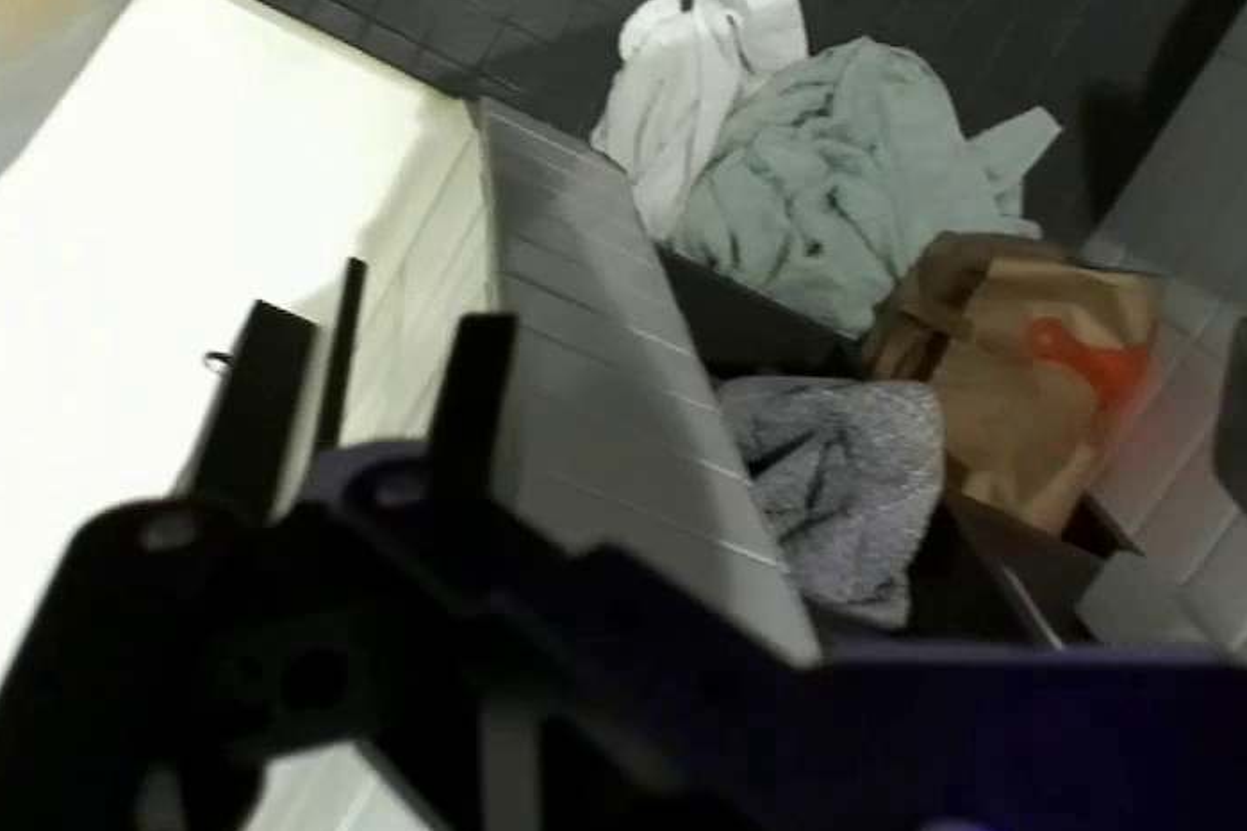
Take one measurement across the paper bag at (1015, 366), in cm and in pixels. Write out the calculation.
Real size ≈ 21.9 cm
Endpoints: (881, 306), (1118, 413)
Apparent size = √((1118 - 881)² + (413 - 306)²) = 260 px
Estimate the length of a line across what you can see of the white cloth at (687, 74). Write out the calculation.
Real size ≈ 12.0 cm
Endpoints: (625, 25), (730, 108)
Apparent size = √((730 - 625)² + (108 - 25)²) = 134 px
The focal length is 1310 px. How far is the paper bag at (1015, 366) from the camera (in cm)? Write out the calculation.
Distance = focal length × real size / apparent size = 1310 × 21.9 / 260 = 110.3 cm
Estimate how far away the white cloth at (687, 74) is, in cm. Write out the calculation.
Distance = focal length × real size / apparent size = 1310 × 12.0 / 134 = 117.3 cm
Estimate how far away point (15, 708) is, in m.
0.088
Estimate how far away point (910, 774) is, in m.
0.075
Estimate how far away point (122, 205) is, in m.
1.168
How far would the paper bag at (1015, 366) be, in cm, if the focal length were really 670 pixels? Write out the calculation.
Distance = focal length × real size / apparent size = 670 × 21.9 / 260 = 56.4 cm
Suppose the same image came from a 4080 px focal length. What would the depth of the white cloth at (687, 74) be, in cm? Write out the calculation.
Distance = focal length × real size / apparent size = 4080 × 12.0 / 134 = 365.4 cm
